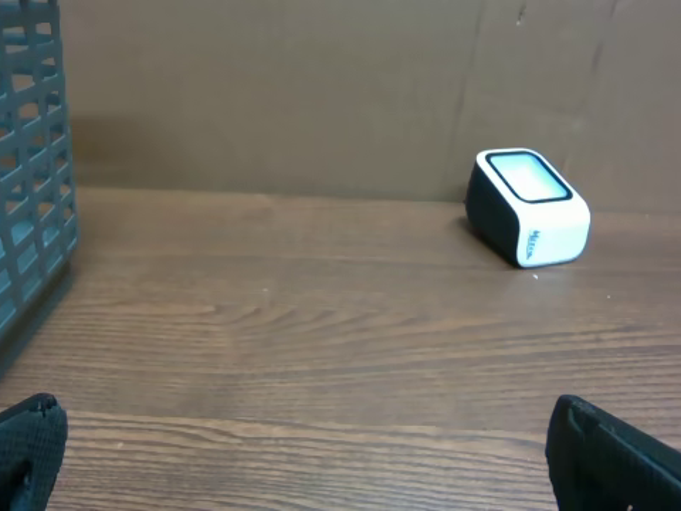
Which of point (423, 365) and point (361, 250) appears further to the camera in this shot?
point (361, 250)

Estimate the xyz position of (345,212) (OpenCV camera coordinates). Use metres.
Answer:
(0.005, -0.054, 0.586)

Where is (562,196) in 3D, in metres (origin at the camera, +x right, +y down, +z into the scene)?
(0.229, -0.061, 0.498)

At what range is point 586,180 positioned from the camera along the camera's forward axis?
630mm

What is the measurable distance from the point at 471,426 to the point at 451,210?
0.349 metres

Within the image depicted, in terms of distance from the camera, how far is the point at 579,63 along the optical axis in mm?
558

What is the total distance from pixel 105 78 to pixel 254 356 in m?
0.432

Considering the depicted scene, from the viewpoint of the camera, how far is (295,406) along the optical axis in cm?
30.8

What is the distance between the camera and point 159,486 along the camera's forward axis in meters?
0.249

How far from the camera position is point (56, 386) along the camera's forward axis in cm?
30.1

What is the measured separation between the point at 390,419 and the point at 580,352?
0.589 ft

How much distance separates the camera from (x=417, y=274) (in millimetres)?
469

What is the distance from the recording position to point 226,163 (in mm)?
611

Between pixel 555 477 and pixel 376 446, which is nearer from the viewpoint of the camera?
pixel 555 477

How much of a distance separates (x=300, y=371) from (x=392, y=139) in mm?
362

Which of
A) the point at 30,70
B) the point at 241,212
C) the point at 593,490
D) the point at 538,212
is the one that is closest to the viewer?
the point at 593,490

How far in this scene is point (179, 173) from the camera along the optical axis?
0.617m

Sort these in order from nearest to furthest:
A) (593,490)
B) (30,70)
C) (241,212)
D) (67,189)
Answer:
1. (593,490)
2. (30,70)
3. (67,189)
4. (241,212)

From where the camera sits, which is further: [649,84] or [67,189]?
[649,84]

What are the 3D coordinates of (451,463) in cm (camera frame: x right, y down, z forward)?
(6.6, 12.5, 28.3)

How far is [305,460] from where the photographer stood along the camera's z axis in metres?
0.274

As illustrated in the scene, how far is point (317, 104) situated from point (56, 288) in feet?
1.198

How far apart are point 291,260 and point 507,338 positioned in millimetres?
213
